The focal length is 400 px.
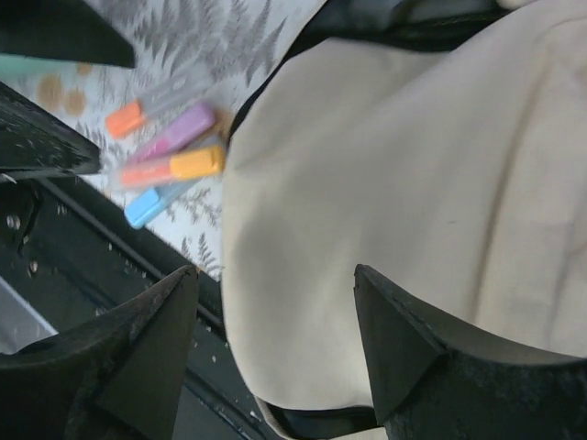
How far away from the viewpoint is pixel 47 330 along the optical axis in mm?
418

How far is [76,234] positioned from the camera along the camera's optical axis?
0.404 metres

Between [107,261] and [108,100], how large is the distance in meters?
0.161

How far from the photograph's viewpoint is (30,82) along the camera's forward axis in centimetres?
42.3

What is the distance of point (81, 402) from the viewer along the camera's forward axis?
61 mm

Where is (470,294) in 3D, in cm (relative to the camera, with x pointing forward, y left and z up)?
(24.2, -10.6, -4.5)

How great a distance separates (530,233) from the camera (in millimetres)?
239

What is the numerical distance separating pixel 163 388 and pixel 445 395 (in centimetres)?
7.2

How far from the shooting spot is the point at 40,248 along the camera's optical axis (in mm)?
420

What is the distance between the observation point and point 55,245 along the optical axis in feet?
1.354

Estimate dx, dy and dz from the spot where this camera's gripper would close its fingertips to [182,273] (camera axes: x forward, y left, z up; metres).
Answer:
(-0.017, 0.030, 0.002)

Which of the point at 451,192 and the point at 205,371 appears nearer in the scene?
the point at 451,192

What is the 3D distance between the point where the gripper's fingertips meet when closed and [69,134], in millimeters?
97

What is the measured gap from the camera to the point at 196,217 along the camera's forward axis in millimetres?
355

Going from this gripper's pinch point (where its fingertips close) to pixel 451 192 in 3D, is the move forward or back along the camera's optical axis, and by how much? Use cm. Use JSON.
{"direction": "forward", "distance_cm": 9.0}

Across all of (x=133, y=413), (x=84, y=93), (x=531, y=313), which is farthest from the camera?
(x=84, y=93)

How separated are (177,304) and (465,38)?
240 millimetres

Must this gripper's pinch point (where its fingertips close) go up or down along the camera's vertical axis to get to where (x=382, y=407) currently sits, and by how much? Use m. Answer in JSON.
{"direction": "down", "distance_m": 0.032}

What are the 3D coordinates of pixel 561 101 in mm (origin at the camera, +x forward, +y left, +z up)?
(233, -154, 68)

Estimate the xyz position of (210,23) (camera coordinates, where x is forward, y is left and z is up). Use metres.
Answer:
(0.346, 0.073, 0.173)

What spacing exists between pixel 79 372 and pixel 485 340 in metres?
0.074

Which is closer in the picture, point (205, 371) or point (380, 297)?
point (380, 297)

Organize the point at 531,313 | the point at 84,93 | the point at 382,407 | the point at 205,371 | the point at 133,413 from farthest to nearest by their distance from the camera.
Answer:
the point at 84,93, the point at 205,371, the point at 531,313, the point at 382,407, the point at 133,413

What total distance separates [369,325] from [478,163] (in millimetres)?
157

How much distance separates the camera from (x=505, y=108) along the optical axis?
23.7cm

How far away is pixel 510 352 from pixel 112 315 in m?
0.084

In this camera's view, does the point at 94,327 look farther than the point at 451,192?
No
